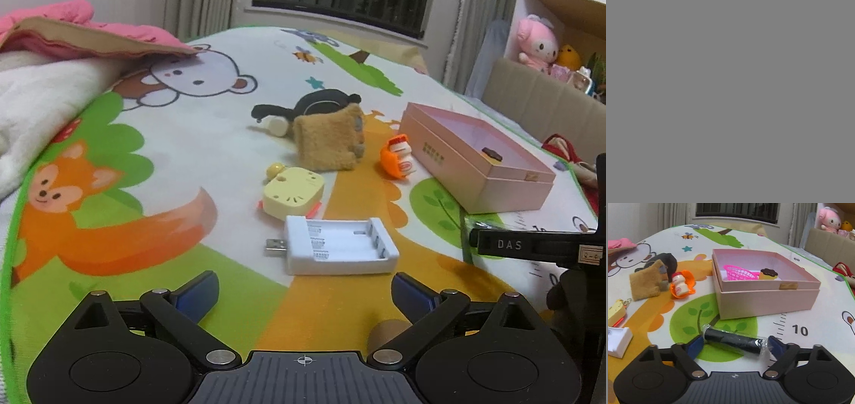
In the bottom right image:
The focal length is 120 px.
Operator: Is the point at (693, 247) less than 90 cm from the camera?
Robot: Yes
Operator: Is the pudding toy at (768, 274) at a shallower depth than the point at (676, 244)?
Robot: Yes
Operator: is the pink box at (766, 302) further away than 8 cm from cam
Robot: Yes
Operator: Distance from camera to the point at (716, 243): does it exceed 30 cm?
Robot: Yes
